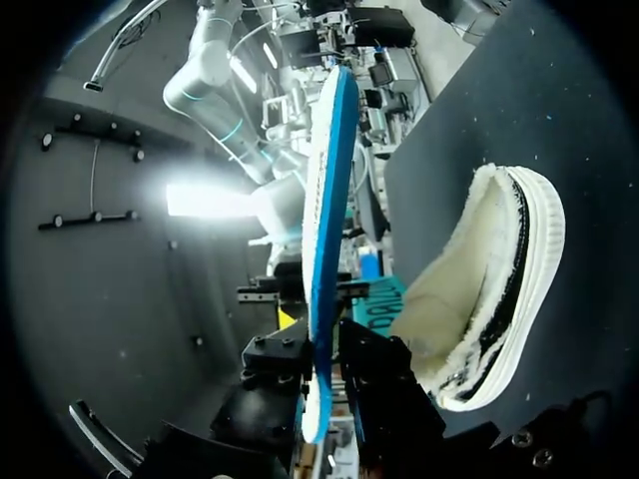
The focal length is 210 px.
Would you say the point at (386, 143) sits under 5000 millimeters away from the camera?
Yes
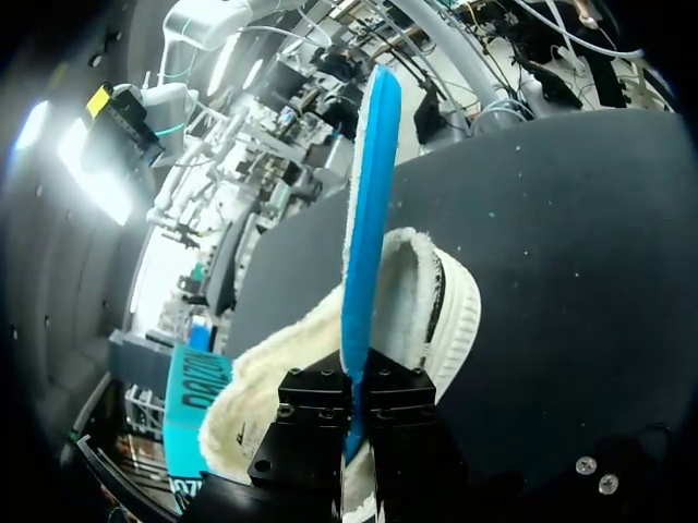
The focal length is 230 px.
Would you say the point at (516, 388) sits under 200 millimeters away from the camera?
Yes
